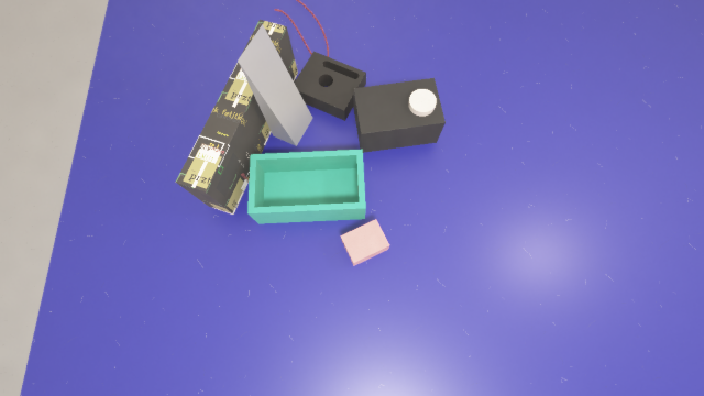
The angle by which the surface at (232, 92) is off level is 0°.
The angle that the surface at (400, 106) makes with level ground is 0°.
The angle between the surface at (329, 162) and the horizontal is 90°.
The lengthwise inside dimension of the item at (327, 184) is 129mm.
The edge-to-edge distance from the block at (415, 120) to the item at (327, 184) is 19mm.
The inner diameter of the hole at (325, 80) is 22mm.
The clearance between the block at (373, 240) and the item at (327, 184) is 13mm.
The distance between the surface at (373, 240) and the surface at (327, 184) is 105mm.
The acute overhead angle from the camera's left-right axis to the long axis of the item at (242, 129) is 71°.
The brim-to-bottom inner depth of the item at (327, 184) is 44mm.
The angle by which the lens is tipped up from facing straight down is 18°.
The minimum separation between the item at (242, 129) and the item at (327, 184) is 9mm.
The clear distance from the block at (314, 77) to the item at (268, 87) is 16mm.
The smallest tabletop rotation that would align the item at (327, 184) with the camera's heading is 89°.
